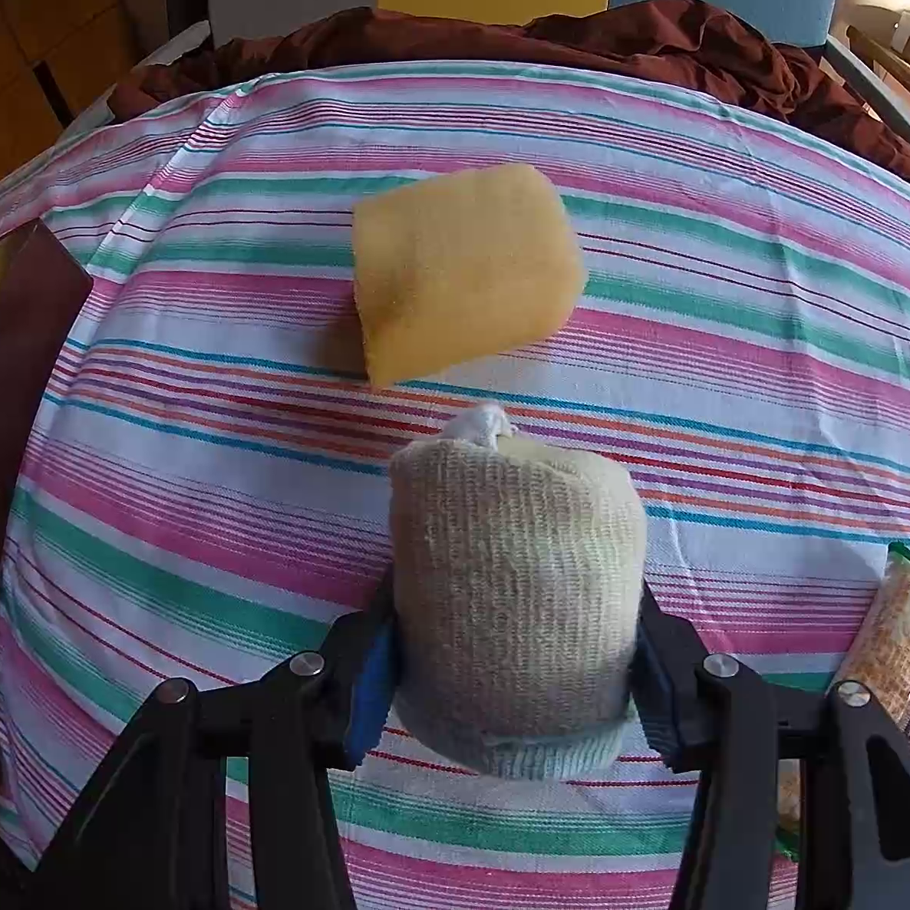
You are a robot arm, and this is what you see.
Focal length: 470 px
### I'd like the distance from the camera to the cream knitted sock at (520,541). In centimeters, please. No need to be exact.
Looks like 8 centimeters.

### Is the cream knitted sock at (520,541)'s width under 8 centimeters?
Yes.

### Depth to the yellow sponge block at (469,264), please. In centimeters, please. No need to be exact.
I'd estimate 12 centimeters.

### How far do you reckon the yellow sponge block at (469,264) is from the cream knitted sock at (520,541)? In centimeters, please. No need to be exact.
8 centimeters

